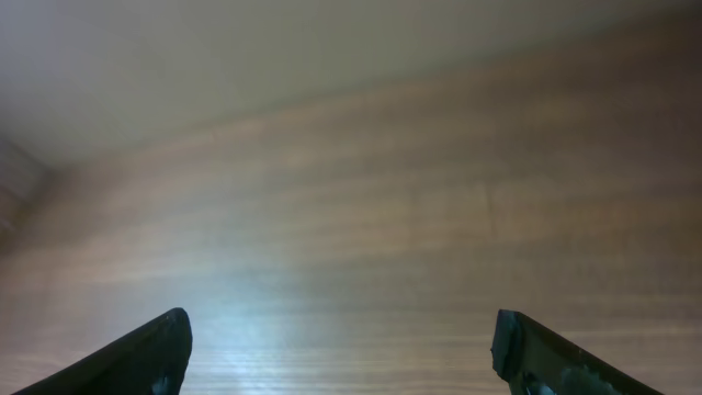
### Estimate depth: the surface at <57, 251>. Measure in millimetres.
Roughly 746 mm.

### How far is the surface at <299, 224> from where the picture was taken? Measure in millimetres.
Roughly 585 mm.

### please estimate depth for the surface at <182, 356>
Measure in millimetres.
Roughly 91 mm.

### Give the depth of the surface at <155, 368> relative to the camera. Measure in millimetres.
Roughly 78 mm.

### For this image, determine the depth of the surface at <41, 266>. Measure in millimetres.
Roughly 733 mm.

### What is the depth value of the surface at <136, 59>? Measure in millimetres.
Roughly 715 mm.

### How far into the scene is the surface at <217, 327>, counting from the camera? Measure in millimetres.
Roughly 519 mm.

